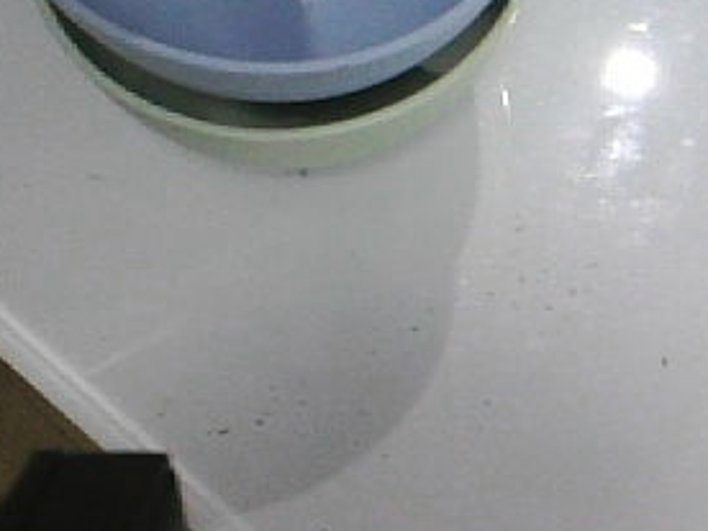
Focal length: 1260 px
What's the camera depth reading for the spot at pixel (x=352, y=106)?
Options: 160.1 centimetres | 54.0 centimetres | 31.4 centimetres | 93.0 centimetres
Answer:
31.4 centimetres
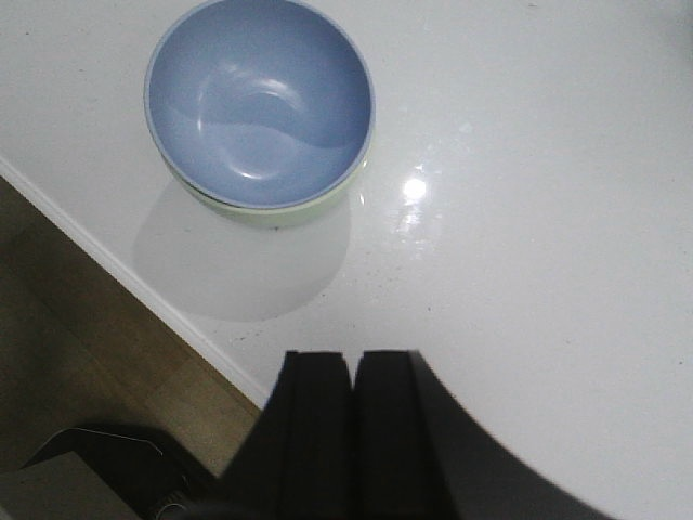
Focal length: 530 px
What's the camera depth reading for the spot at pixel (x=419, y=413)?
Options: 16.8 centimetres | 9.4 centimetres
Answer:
9.4 centimetres
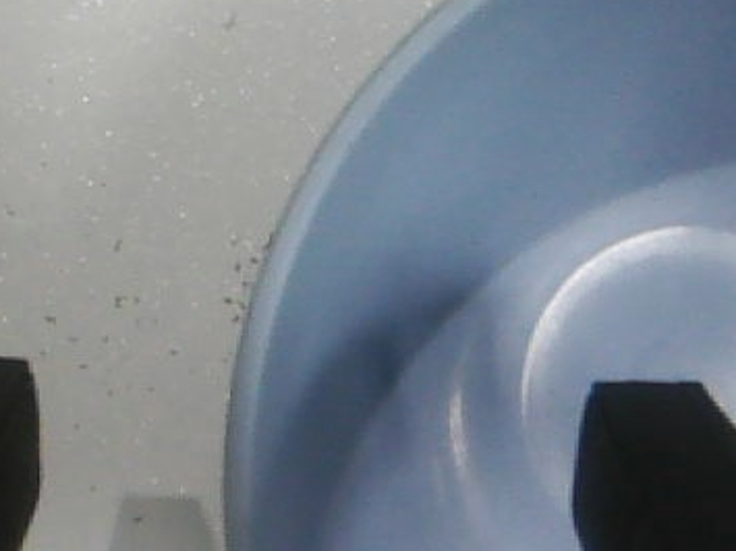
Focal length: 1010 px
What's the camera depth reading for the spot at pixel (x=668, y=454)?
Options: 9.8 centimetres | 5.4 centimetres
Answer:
9.8 centimetres
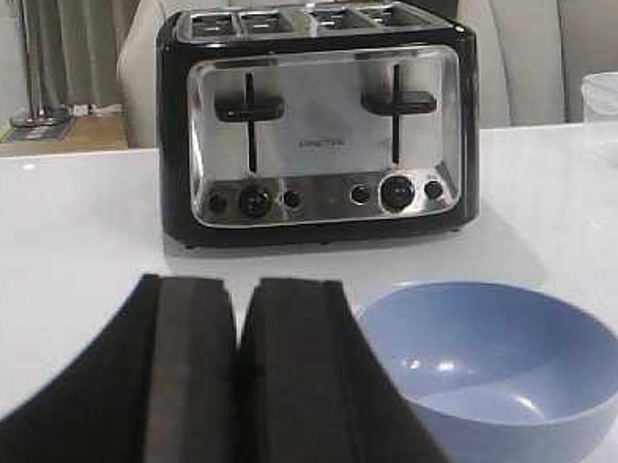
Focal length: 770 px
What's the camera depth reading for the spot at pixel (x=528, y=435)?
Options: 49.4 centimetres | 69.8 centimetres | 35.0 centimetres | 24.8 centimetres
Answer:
35.0 centimetres
